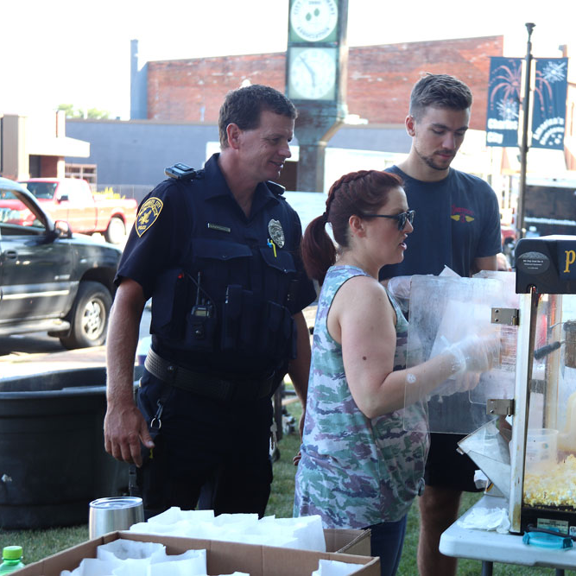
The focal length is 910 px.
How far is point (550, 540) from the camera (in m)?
2.115
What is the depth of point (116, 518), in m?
1.961
